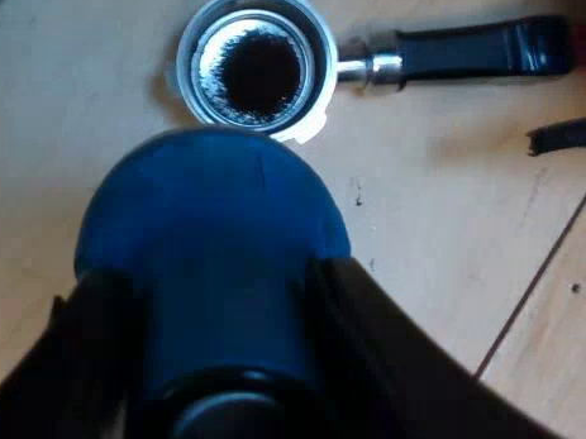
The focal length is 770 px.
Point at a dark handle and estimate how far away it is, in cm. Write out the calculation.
Position in the image: (533, 44)
Opposite edges: (484, 26), (487, 76)
Size in the image = √((487 − 484)² + (76 − 26)²) = 50 px
Real size ≈ 2.1 cm
Depth = focal length × real size ÷ size in the image = 770 × 2.1 ÷ 50 = 32.3 cm
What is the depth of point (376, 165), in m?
0.328
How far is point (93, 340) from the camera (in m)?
0.092
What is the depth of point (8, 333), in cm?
30.8
